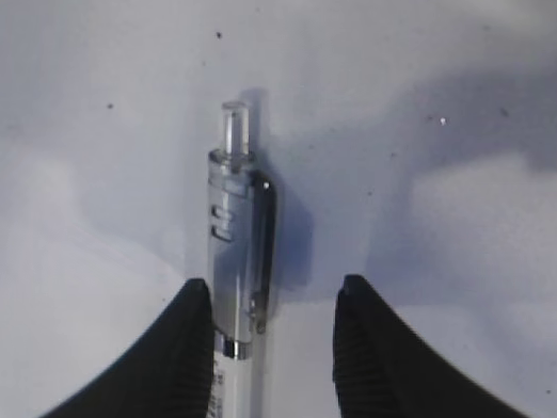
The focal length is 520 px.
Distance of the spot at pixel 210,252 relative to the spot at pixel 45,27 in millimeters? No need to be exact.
Approximately 62 millimeters.
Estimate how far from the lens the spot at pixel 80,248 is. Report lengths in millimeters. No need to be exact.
Approximately 135 millimeters.
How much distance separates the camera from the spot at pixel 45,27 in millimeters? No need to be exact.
Approximately 113 millimeters.
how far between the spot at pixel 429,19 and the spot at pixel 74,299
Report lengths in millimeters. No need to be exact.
Approximately 112 millimeters.
